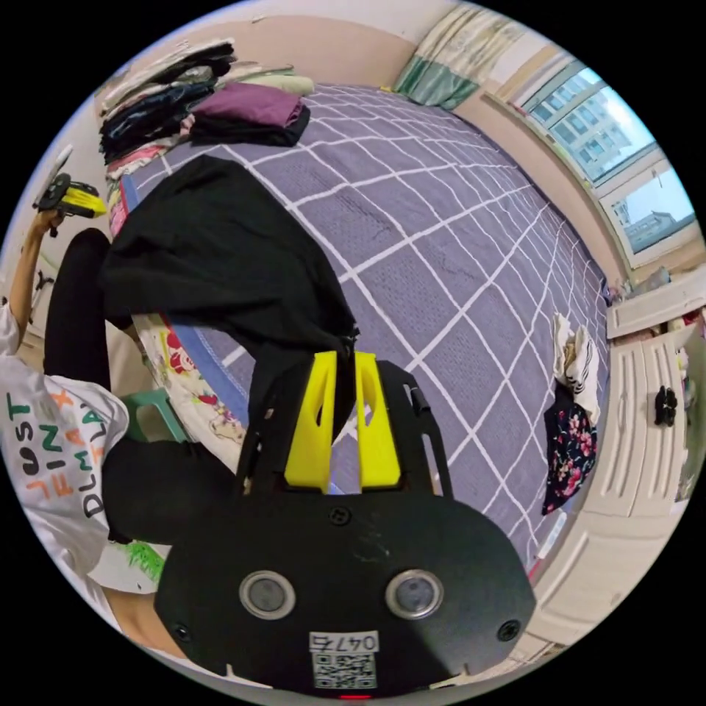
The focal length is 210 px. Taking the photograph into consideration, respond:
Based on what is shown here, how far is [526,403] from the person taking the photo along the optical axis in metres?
0.39

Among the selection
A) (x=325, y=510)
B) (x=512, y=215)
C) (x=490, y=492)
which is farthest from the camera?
(x=512, y=215)

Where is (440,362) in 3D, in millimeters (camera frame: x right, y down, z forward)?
(151, 10, 341)

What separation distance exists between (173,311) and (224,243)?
5.04 inches

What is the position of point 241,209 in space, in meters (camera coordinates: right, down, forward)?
(-0.193, -0.252, 0.271)

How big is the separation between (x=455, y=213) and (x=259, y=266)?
0.51 m

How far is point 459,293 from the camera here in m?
0.38

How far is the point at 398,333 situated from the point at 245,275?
0.25 metres

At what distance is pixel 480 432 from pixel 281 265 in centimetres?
45.6

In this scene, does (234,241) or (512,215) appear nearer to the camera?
(234,241)

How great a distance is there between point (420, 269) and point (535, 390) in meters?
0.42

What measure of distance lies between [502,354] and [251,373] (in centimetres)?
48.4

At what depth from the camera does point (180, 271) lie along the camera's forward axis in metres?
0.23

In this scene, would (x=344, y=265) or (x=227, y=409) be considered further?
(x=344, y=265)

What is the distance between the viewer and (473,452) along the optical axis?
33.0 cm

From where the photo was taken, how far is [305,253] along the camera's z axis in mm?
293

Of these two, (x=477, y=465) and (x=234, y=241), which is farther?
(x=477, y=465)

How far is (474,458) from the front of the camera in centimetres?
32.9

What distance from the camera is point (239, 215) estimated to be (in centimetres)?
27.0

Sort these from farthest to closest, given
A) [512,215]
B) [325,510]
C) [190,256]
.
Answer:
[512,215] → [190,256] → [325,510]

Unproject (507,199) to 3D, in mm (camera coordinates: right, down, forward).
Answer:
(646, -662, 573)

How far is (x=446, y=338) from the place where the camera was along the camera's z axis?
1.158 feet

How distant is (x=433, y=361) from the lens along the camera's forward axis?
0.34 metres
